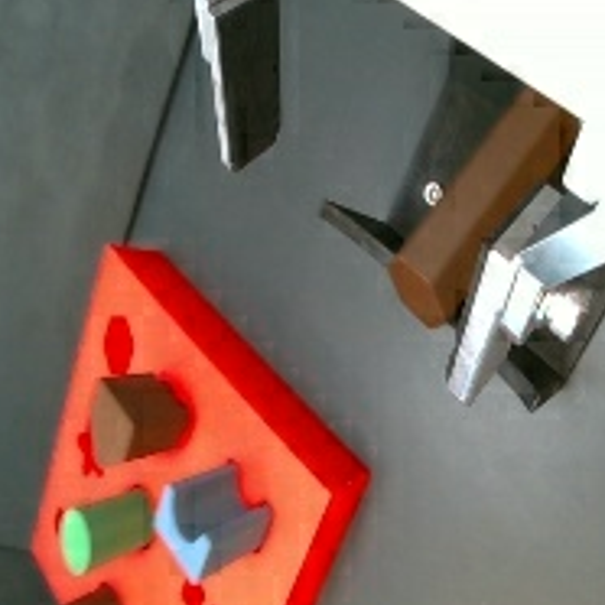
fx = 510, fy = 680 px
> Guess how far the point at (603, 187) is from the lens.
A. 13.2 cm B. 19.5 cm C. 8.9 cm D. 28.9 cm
C
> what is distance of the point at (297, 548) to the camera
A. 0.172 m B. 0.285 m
B
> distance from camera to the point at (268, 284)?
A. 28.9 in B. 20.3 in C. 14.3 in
C
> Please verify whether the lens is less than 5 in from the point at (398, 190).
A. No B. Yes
A
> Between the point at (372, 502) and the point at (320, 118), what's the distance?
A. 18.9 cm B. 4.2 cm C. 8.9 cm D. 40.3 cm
A
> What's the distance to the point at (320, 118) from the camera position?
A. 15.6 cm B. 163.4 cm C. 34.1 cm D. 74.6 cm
C
